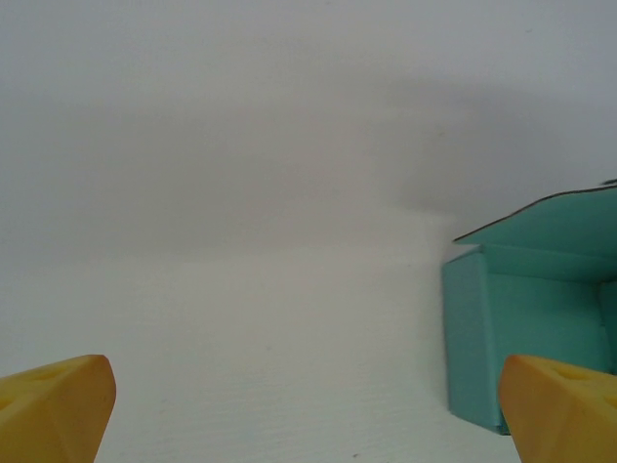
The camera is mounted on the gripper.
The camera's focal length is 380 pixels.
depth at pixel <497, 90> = 0.340 m
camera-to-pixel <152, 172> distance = 0.244 m
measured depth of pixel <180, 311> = 0.226 m
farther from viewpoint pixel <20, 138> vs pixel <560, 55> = pixel <560, 55>
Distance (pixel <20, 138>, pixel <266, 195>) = 0.153 m
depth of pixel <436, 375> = 0.256 m
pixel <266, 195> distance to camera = 0.259 m
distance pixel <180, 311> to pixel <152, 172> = 0.090 m
